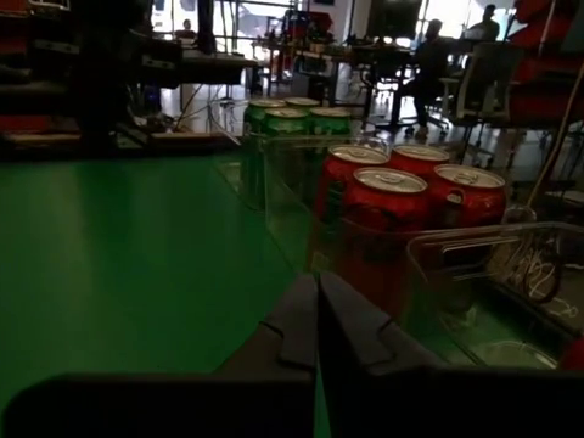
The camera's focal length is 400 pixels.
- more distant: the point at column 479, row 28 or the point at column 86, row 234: the point at column 479, row 28
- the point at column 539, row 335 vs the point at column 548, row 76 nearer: the point at column 539, row 335
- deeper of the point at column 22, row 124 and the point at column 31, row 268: the point at column 22, row 124
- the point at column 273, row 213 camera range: 47cm
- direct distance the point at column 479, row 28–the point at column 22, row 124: 437cm
